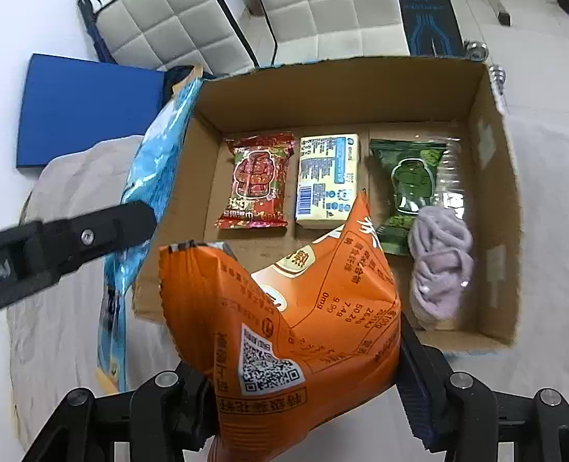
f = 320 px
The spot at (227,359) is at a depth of 67 millimeters.
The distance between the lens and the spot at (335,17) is 769 millimeters.
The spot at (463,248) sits 220 millimeters from the camera.
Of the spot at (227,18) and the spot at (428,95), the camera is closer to the spot at (428,95).
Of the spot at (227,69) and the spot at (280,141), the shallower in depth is the spot at (280,141).
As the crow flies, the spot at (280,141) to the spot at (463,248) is 233 millimeters.
